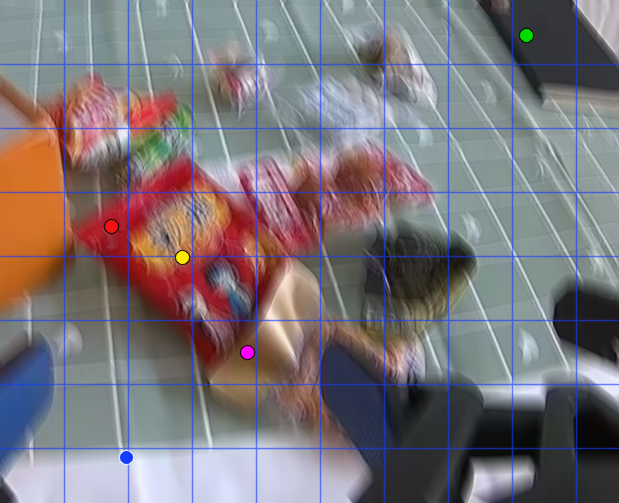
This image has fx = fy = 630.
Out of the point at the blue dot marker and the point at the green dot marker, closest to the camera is the point at the blue dot marker.
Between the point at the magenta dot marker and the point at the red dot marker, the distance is 0.108 meters.
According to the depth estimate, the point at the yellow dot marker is 0.355 meters from the camera.
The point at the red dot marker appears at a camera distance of 0.354 meters.
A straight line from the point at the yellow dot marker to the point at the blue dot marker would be 0.117 meters long.
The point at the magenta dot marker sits 0.334 meters from the camera.
